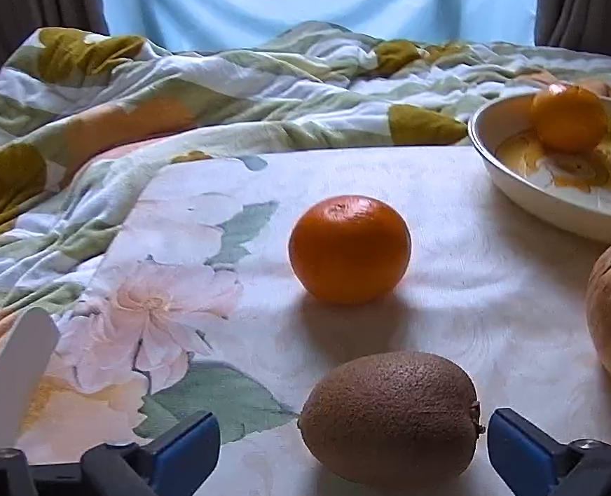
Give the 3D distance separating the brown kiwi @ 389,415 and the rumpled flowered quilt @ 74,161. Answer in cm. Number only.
83.6
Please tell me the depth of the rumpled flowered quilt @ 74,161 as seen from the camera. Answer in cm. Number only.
84.2
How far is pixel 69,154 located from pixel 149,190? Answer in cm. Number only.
57.5
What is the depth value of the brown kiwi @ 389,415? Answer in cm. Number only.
15.5
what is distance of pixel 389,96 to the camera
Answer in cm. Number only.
99.6
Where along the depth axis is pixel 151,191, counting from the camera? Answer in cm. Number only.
36.6
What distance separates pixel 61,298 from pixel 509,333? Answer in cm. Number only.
53.3
